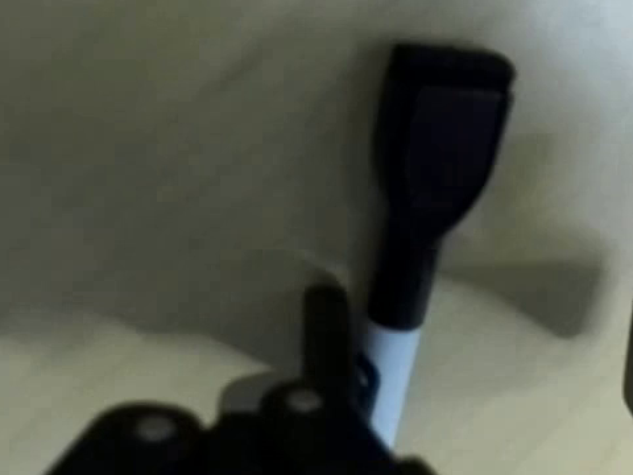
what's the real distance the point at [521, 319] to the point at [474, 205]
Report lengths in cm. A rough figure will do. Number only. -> 4
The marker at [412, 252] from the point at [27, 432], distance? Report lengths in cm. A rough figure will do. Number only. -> 7
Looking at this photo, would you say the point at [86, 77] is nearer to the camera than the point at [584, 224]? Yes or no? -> Yes
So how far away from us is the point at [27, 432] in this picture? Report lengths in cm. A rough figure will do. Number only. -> 17
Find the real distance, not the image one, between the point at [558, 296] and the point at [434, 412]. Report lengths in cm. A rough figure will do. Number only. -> 3
